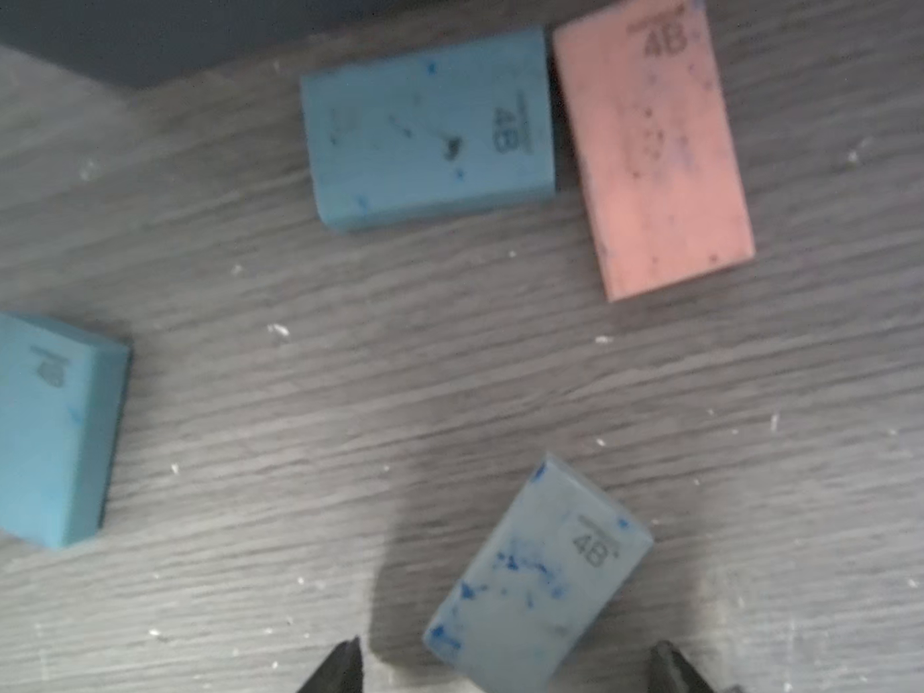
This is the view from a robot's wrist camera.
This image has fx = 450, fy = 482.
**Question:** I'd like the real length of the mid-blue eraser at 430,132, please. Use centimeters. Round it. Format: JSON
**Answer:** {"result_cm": 4}

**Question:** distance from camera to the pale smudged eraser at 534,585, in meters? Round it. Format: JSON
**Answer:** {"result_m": 0.09}

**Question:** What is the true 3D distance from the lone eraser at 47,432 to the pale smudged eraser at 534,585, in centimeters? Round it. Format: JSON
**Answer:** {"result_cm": 10}

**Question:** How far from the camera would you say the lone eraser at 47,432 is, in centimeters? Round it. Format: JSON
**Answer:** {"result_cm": 9}

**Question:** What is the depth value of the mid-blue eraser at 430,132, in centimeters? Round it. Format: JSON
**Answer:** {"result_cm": 8}

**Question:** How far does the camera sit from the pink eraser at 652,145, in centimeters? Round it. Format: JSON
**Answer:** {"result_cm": 7}

